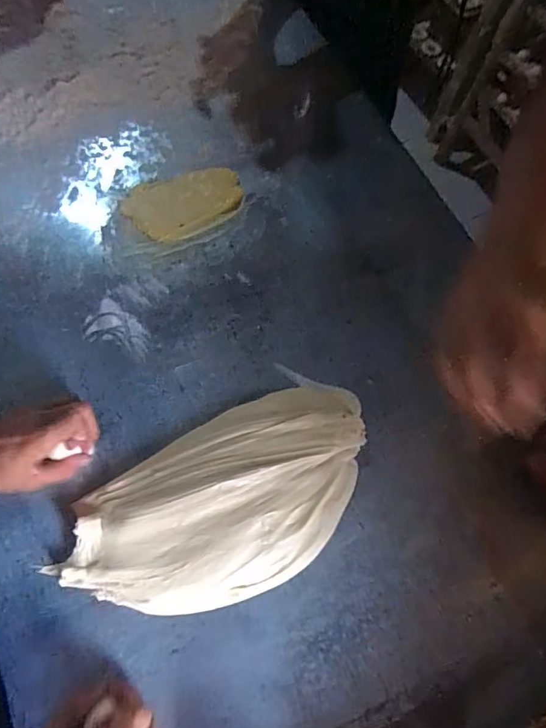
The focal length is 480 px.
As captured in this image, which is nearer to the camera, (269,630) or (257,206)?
(269,630)

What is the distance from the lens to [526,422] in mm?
422

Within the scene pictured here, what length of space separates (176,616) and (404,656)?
20.5 cm

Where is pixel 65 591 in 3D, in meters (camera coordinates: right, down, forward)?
(-0.195, 0.210, 0.421)

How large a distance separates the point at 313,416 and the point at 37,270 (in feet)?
1.167

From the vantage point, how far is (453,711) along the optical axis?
427 mm

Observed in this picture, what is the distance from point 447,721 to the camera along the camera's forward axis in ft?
1.389

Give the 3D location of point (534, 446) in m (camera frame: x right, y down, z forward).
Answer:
(0.246, 0.081, 0.499)

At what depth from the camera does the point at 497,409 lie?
0.426 meters

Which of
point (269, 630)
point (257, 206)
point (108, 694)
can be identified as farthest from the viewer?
point (257, 206)

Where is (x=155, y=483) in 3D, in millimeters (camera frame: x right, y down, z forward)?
(-116, 114, 444)

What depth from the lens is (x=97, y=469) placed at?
0.466m

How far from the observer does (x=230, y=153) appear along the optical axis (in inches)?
25.06

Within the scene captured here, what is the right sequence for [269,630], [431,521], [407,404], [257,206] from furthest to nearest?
[257,206]
[407,404]
[431,521]
[269,630]

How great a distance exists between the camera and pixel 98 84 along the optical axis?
64.4 centimetres

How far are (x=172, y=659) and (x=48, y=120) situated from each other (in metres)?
0.674

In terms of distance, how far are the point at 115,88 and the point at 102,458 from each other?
50.6 cm

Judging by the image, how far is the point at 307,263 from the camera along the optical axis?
1.897ft

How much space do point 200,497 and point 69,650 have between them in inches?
6.93

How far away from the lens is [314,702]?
1.358ft

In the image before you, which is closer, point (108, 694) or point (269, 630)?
point (108, 694)

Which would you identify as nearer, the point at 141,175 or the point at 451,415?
the point at 451,415

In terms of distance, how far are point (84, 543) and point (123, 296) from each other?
0.268 metres
